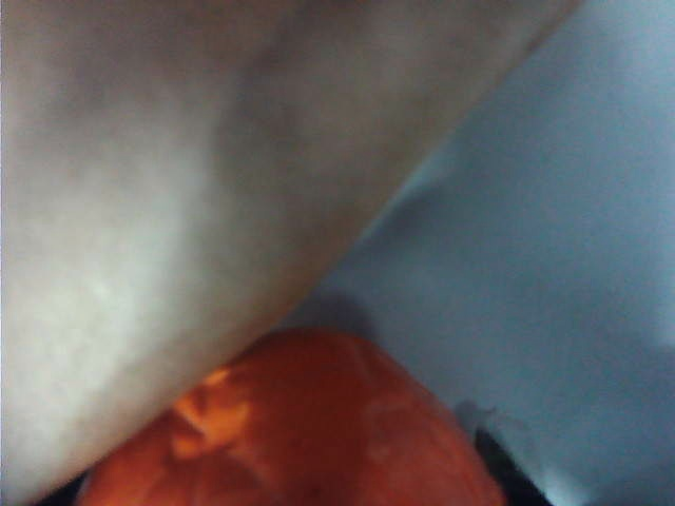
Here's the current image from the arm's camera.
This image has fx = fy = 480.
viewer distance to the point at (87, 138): 2.2 inches
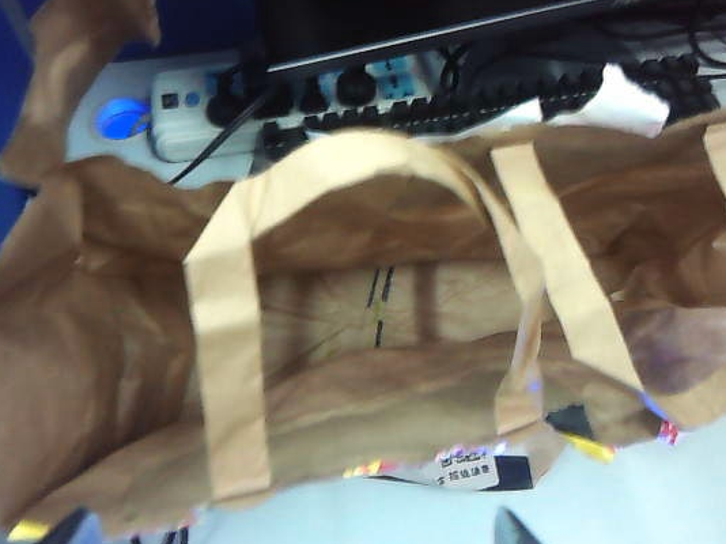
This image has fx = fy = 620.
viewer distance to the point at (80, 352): 11.0 inches
